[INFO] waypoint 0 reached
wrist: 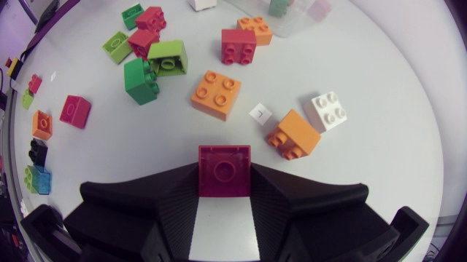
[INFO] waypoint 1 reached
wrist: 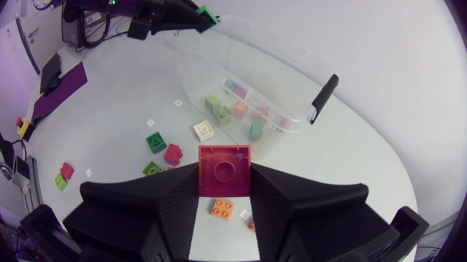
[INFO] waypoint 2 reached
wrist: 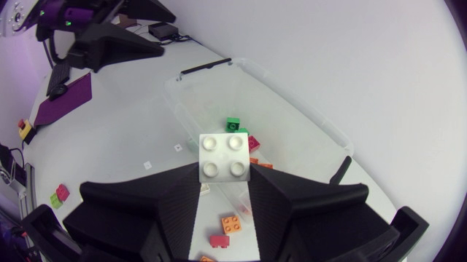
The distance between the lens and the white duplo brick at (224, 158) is 9.5 cm.
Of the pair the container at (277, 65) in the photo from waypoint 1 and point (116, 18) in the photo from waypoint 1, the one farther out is point (116, 18) in the photo from waypoint 1.
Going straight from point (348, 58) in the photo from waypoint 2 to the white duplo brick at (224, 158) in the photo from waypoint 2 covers 43.0 cm.
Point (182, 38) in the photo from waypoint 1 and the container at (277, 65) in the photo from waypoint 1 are 20.3 cm apart.
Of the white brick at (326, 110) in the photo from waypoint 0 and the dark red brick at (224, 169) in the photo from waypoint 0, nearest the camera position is the dark red brick.
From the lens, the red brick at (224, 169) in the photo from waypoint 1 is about 9.8 cm away.
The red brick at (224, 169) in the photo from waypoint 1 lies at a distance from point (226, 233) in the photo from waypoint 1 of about 21.1 cm.
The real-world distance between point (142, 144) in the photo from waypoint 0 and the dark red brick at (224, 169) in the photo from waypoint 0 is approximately 8.2 cm.
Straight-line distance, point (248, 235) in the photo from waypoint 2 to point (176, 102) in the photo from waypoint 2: 27.0 cm.
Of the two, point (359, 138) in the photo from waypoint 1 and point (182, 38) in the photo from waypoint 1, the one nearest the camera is point (182, 38) in the photo from waypoint 1.
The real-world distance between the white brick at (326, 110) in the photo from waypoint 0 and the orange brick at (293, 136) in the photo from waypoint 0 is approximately 5.2 cm.
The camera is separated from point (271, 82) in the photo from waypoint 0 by 15.7 cm.
